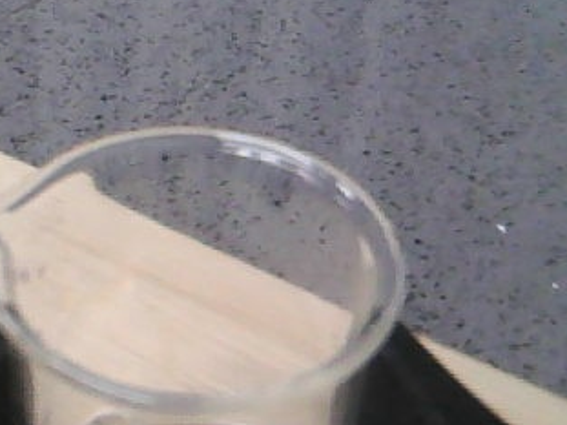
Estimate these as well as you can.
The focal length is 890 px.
Prompt: At what distance from the camera does the point at (292,285) appear? Reply in plain English.
Response: Approximately 168 millimetres.

Prompt: At what distance from the camera does the point at (245,81) appear? Reply in plain English.
Response: Approximately 280 millimetres.

Prompt: At what distance from the camera does the point at (556,139) appear? Reply in plain English.
Response: Approximately 275 millimetres.

Prompt: At what distance from the camera does the point at (536,15) appear? Reply in plain English.
Response: Approximately 338 millimetres.

